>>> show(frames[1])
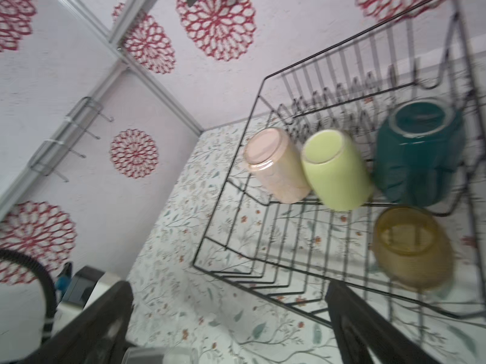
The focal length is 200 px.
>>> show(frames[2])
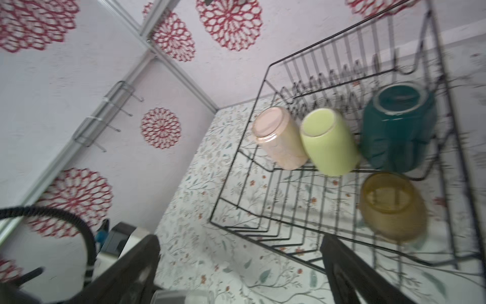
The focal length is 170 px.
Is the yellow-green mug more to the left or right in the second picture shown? right
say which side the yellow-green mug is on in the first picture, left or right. right
